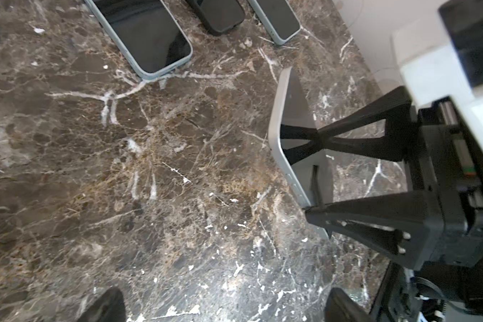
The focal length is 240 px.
Robot, how far up or down in your own frame do you need to shift to line up with the phone case at [145, 75] in inches?
Up: 2.1 inches
How far do I shift left or right to line up with the phone case at [145, 75] in inches?
Left: 3.0 inches
How far forward, along the gripper's axis, is the phone case at [145, 75] from the tips of the jaws in inches?
7.7 inches
